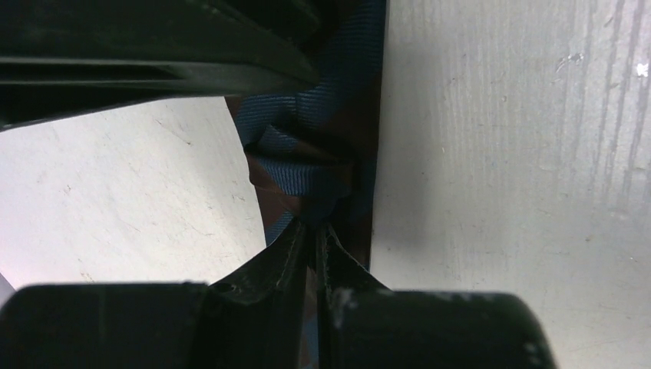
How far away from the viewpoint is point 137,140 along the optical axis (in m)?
0.17

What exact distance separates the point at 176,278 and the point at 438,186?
0.20 m

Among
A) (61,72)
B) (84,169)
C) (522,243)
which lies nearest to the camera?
(61,72)

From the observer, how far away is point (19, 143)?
0.745ft

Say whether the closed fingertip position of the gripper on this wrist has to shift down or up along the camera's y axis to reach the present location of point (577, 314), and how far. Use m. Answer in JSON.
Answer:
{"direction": "down", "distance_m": 0.031}

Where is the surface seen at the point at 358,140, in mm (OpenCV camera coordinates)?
(12, -17, 117)

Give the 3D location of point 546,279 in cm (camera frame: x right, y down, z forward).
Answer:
(8.3, 3.4, 12.2)

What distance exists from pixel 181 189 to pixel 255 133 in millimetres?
74

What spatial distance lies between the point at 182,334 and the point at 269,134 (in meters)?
0.10

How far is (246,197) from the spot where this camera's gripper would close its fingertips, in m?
0.04

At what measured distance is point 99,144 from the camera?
0.19m

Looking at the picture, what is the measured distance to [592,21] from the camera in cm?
8.2

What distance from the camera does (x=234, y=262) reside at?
0.645ft

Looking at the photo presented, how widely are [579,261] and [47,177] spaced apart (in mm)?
314

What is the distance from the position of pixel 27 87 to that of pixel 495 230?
0.484ft

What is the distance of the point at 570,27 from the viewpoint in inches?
3.30

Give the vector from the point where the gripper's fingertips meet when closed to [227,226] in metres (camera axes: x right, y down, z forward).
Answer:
(-0.047, 0.004, 0.032)

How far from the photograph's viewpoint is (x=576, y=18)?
0.08m

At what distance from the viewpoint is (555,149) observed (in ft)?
0.33

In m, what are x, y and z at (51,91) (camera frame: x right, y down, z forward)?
(-0.069, -0.025, 0.084)

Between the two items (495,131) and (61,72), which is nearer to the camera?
(61,72)

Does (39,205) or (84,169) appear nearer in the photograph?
(84,169)

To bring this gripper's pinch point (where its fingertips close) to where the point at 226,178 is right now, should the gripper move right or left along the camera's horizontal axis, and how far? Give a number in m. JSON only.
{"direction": "left", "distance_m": 0.043}

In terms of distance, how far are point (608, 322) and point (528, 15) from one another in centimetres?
11.3

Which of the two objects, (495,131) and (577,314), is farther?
(577,314)

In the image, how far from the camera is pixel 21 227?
11.90 inches

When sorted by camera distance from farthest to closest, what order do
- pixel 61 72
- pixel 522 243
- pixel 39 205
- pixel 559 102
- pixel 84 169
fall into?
pixel 39 205, pixel 84 169, pixel 522 243, pixel 559 102, pixel 61 72
